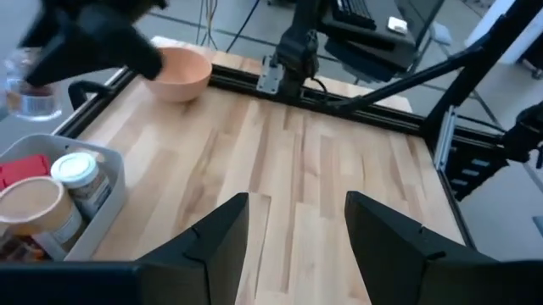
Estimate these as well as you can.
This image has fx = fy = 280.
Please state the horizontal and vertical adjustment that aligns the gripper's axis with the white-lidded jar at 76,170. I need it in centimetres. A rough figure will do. In the gripper's own frame, pointing the fingers straight at the white-lidded jar at 76,170 calls for a shift of 24 cm to the left and 7 cm down.
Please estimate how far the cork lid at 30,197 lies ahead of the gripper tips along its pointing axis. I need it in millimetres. The cork lid at 30,197 is 152 mm ahead.
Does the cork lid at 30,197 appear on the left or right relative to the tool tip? Left, as far as I can tell.
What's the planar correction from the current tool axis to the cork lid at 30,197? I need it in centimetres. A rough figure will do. The sideways and vertical offset from the gripper's axis to the cork lid at 30,197 is 26 cm to the left and 8 cm down.
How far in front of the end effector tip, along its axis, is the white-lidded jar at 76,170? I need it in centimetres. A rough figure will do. Close to 19 cm.
